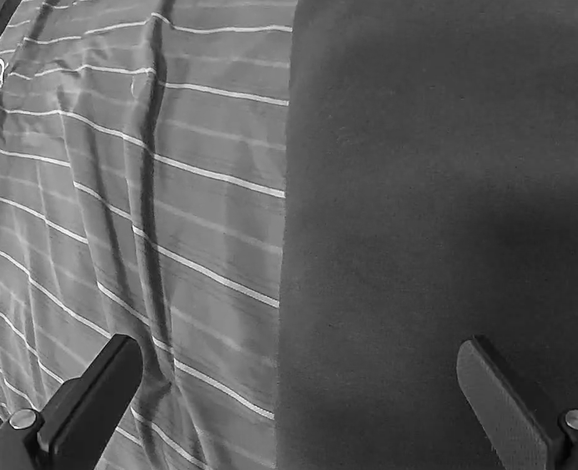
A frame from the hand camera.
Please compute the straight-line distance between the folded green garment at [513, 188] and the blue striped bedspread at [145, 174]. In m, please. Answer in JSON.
{"estimate_m": 0.265}
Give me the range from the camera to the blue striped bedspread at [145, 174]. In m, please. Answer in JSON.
{"estimate_m": 0.293}
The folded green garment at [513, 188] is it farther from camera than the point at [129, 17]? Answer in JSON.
{"estimate": false}
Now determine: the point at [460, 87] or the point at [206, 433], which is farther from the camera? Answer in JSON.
{"estimate": "point at [206, 433]"}
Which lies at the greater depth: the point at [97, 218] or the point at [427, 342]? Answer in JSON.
{"estimate": "point at [97, 218]"}
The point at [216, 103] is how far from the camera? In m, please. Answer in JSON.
{"estimate_m": 0.285}
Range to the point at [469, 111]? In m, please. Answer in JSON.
{"estimate_m": 0.123}
